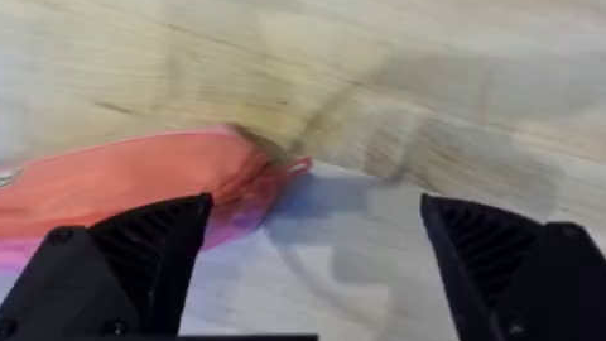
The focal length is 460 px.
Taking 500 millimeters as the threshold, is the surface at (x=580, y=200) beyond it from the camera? no
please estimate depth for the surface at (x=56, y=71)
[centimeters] Estimated at 33.4 centimeters.
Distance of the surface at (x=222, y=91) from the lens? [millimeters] Somewhere near 319 millimeters.
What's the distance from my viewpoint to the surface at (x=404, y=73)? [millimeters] It's roughly 300 millimeters from the lens.
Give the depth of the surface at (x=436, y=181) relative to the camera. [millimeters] It's about 306 millimeters away.
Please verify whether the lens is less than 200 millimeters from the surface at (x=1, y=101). no
